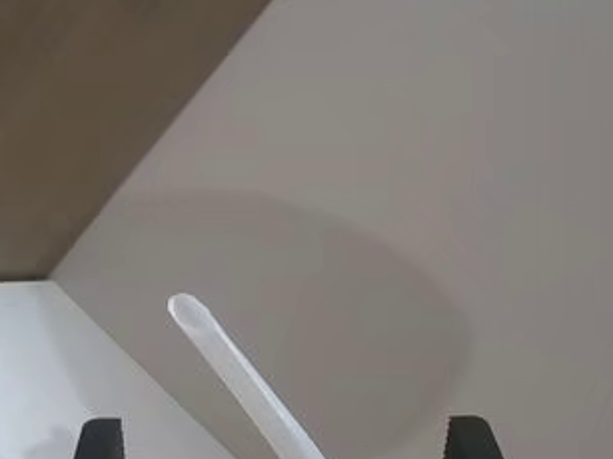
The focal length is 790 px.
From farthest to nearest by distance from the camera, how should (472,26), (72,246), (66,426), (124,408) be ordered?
1. (72,246)
2. (472,26)
3. (124,408)
4. (66,426)

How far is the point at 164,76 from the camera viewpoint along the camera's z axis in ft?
2.125

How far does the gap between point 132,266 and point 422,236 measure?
0.884 feet

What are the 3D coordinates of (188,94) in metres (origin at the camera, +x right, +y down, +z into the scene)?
(-0.107, -0.121, 0.717)

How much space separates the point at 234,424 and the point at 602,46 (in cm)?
45.2

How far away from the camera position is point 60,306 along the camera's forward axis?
2.347 feet

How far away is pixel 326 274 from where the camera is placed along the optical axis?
0.708m

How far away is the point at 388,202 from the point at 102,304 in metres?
0.286

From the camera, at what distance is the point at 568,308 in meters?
0.667

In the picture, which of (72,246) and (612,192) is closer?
(612,192)

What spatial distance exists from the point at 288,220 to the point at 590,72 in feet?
0.913

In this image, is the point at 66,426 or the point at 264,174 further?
the point at 264,174

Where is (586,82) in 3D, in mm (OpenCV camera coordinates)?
(226, -118, 662)

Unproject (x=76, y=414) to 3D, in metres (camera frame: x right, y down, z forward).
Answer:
(-0.169, 0.136, 0.563)

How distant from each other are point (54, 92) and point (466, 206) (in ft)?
1.156

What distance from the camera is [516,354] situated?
67.7 centimetres

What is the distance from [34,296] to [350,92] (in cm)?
33.4

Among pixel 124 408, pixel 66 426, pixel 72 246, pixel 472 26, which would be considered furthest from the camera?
pixel 72 246

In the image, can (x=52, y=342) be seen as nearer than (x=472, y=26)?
Yes

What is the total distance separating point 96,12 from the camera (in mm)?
502

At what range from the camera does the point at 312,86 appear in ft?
2.329

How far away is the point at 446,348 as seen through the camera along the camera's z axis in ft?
2.259

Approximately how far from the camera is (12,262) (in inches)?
25.98
